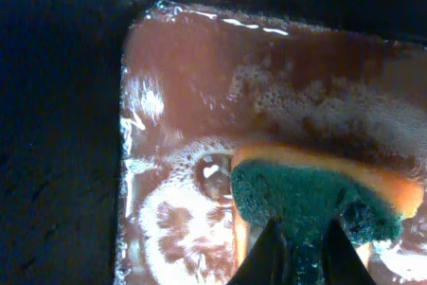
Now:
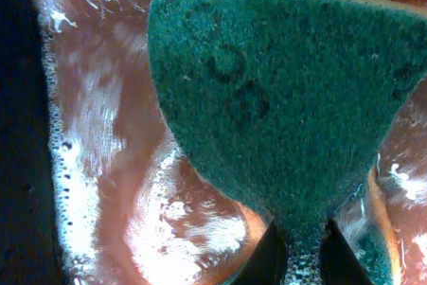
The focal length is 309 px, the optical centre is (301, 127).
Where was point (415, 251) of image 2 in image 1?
out of view
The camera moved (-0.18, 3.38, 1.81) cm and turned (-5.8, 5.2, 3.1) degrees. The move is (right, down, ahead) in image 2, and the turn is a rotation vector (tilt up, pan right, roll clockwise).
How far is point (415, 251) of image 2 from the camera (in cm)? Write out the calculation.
Match in image 1: out of view, so can't triangulate
Estimated depth ≈ 10.8 cm
